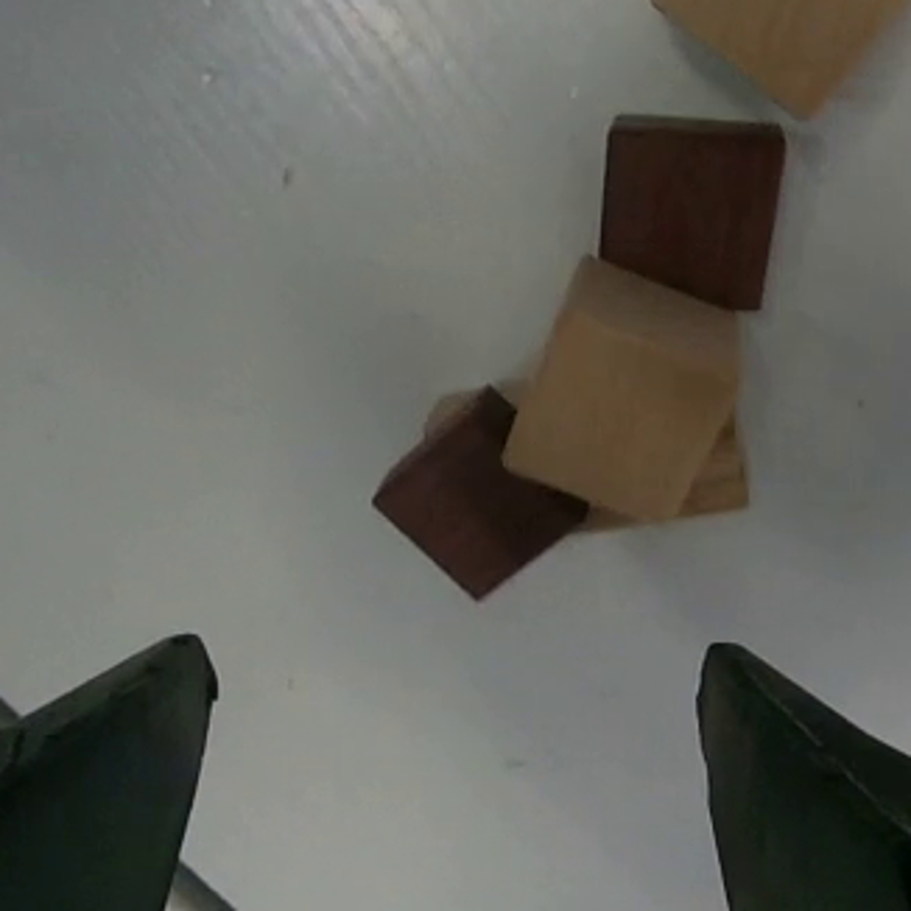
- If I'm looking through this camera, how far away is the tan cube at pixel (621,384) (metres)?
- 0.173 m.
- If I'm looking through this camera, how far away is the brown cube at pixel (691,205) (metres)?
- 0.186 m.
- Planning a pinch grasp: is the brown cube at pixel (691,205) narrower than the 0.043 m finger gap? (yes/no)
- Yes.
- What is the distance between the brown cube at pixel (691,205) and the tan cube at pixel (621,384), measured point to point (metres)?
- 0.037 m.
